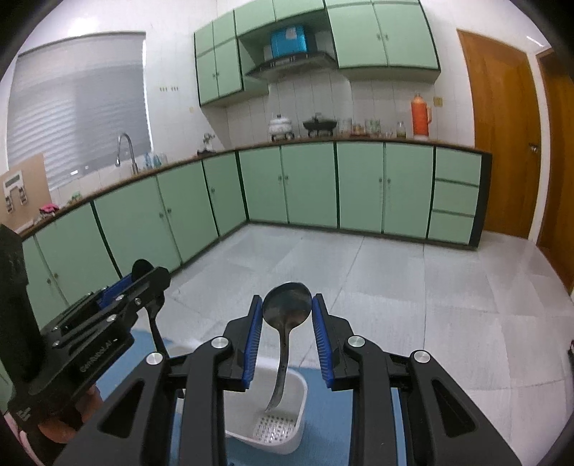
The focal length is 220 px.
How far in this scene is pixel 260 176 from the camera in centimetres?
192.0

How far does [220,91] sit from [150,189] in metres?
1.330

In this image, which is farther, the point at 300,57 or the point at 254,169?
the point at 254,169

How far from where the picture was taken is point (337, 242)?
167.1 centimetres

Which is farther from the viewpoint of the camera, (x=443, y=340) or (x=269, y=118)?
(x=269, y=118)

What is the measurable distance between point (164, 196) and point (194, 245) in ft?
1.519

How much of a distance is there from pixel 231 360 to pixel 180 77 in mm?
2620

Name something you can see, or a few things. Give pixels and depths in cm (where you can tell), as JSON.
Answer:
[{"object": "blue mat", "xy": [334, 412], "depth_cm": 21.5}, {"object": "tiled floor", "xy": [395, 287], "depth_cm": 113.2}, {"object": "metal spoon", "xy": [287, 305], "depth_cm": 11.9}, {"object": "black spoon", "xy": [142, 269]}]

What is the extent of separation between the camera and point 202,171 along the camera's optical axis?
62.87 inches

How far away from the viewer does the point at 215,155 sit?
1.701 metres

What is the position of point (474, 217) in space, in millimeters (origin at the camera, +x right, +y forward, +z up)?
(1366, 1158, 199)

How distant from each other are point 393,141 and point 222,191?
143.0 cm

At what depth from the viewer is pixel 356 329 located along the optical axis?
92.3 centimetres

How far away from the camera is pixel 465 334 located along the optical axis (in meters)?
0.719

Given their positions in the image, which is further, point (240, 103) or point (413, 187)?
point (240, 103)

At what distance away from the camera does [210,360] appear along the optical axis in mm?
66

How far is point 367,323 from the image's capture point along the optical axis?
3.099 feet

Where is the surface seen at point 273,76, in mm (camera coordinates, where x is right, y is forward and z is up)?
(-130, 1683, 1638)
